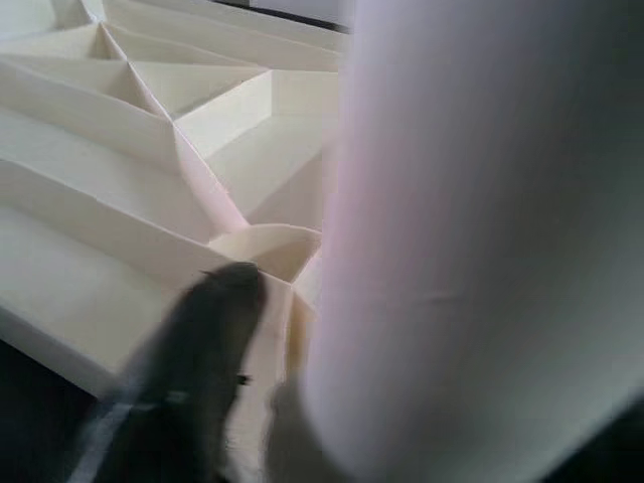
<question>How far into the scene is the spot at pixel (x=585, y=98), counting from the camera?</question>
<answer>4.0 cm</answer>
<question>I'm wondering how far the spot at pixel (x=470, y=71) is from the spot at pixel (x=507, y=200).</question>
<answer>1.5 cm</answer>
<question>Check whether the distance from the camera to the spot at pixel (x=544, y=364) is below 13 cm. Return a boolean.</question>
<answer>true</answer>
